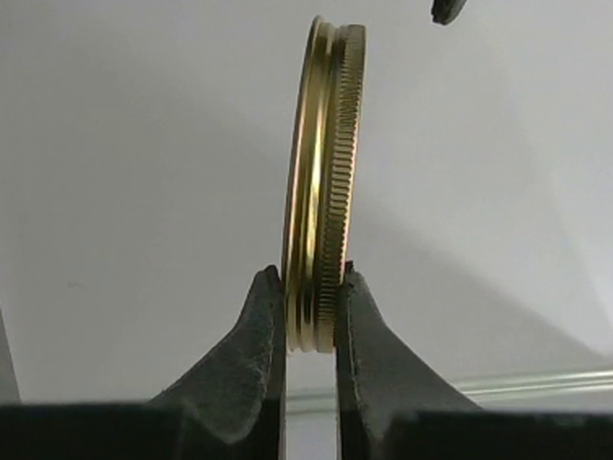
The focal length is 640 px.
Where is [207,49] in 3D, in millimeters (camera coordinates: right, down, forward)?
(-98, -178, 621)

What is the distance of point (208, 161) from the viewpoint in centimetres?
69.0

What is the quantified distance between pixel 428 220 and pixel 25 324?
0.50 metres

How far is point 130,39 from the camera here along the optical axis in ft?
1.98

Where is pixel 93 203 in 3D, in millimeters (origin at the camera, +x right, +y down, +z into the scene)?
(-232, -29, 697)

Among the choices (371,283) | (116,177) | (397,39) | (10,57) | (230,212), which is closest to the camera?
(10,57)

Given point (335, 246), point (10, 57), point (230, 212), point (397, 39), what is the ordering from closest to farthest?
point (335, 246) → point (10, 57) → point (397, 39) → point (230, 212)

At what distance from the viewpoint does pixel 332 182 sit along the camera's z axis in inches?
4.75

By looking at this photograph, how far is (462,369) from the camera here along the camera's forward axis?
3.099ft

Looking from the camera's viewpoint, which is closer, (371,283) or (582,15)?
(582,15)

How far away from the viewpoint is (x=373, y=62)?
65.2 cm

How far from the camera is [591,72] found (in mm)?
693

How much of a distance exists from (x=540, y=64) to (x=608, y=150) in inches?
6.39

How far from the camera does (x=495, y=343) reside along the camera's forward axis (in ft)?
3.03

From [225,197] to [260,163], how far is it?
5.8 cm

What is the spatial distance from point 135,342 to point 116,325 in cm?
3.6

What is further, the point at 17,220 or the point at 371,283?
the point at 371,283

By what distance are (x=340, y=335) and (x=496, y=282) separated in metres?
0.79

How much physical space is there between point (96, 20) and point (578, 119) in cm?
53.6

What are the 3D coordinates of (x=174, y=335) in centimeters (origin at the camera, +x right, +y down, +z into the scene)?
(-16.7, 13.4, 82.0)

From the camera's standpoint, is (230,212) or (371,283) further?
(371,283)

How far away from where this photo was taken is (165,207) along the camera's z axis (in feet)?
2.34

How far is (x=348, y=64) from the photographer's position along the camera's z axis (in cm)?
12.7
